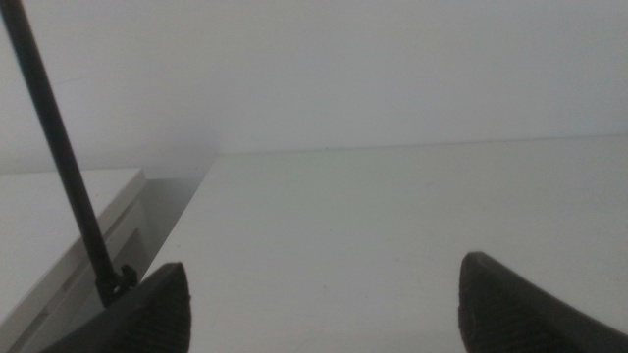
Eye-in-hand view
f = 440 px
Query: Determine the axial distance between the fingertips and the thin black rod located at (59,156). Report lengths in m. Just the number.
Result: 0.285
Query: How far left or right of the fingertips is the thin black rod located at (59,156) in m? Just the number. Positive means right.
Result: -0.233
